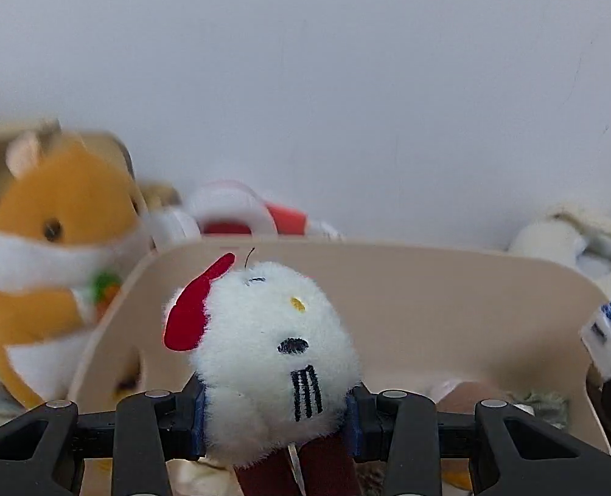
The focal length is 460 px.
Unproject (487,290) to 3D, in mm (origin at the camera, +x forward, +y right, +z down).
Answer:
(293, 125, 28)

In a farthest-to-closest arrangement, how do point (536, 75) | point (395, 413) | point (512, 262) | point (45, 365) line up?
point (536, 75) > point (512, 262) > point (45, 365) > point (395, 413)

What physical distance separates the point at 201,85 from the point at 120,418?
1.194 ft

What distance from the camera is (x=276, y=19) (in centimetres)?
36.2

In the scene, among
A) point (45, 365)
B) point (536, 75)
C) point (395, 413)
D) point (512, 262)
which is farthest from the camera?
point (536, 75)

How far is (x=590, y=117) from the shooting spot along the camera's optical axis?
15.88 inches

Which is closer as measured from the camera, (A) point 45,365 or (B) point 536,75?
(A) point 45,365

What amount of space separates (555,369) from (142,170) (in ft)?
1.37

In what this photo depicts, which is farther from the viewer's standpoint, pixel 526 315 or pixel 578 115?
pixel 578 115

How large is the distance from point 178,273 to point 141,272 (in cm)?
3.1

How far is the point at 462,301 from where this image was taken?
29.8cm

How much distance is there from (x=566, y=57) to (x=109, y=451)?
1.579 feet

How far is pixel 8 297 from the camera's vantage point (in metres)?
0.23

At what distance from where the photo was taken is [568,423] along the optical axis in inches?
10.39

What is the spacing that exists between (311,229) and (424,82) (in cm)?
18.3

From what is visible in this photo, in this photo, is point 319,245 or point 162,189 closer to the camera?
point 319,245

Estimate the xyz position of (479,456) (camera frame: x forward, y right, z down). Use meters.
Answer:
(0.084, 0.037, 0.044)

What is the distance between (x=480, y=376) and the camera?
12.93 inches

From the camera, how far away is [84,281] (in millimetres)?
236

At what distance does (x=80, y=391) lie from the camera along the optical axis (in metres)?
0.17

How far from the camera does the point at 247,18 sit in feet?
1.18

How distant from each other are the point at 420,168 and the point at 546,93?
0.16 meters

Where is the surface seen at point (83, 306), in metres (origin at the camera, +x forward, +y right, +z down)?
(0.236, -0.126, 0.033)
